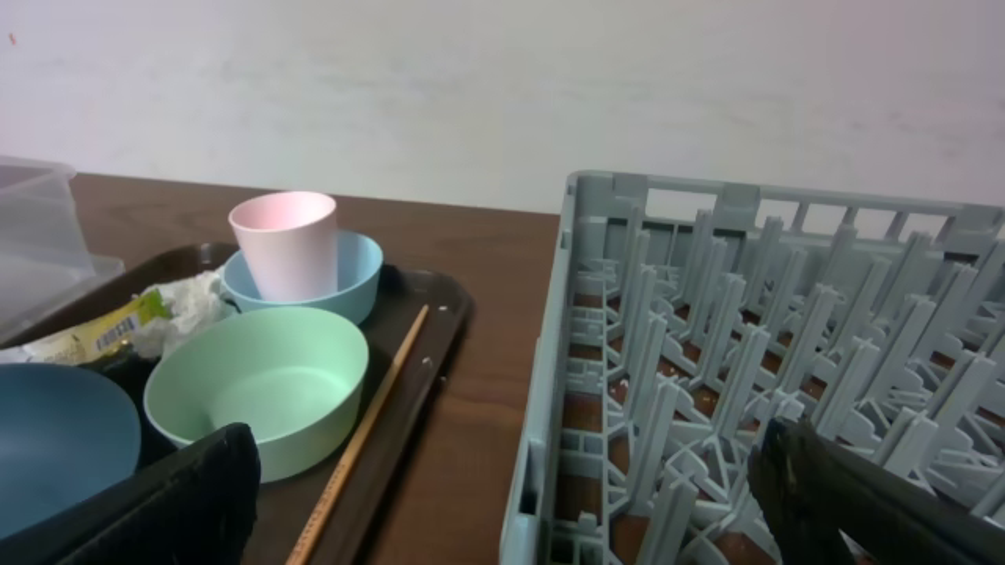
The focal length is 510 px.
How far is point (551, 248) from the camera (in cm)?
53.4
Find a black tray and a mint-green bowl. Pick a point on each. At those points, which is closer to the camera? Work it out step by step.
Black tray: pixel (413, 289), depth ~ 44.9 cm
Mint-green bowl: pixel (267, 371), depth ~ 33.9 cm
Comparison: 33.9 < 44.9
Answer: mint-green bowl
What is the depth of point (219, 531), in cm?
8.4
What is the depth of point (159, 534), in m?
0.069
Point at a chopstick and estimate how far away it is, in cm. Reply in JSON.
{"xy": [308, 532], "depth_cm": 24.9}
